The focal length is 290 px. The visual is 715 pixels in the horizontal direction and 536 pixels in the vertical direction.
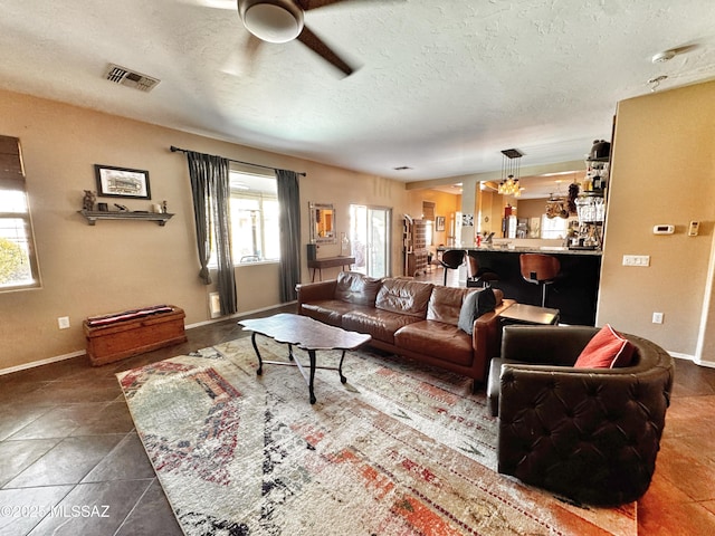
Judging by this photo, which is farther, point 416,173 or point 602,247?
point 416,173

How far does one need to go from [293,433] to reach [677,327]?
4022 millimetres

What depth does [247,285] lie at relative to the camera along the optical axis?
4.86 meters

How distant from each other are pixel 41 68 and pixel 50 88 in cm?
47

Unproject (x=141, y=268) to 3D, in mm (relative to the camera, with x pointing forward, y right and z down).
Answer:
(3732, -2810, 7)

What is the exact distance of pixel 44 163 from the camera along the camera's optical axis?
9.93 ft

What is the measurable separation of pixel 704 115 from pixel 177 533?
16.9 ft

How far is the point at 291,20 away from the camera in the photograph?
1.57 meters

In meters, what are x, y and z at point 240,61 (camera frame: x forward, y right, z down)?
(2.36, -0.96, -1.69)

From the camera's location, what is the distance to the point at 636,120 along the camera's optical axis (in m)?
3.04

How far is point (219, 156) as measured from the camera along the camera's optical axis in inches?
170

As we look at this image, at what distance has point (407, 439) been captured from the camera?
6.15 ft

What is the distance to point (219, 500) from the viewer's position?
146 cm

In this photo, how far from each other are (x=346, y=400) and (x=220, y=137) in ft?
13.4

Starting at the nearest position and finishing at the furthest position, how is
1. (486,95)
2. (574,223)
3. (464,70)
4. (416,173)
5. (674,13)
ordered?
1. (674,13)
2. (464,70)
3. (486,95)
4. (574,223)
5. (416,173)

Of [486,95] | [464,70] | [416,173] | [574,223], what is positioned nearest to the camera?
[464,70]

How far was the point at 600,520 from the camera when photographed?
134 centimetres

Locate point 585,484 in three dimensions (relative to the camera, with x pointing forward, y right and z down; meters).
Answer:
(1.40, 1.12, 1.06)

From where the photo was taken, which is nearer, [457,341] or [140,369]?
[457,341]

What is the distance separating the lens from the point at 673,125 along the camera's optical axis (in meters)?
2.89

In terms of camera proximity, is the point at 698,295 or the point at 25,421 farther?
the point at 698,295

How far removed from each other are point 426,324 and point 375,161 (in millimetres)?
3953

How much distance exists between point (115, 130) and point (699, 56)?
18.9ft
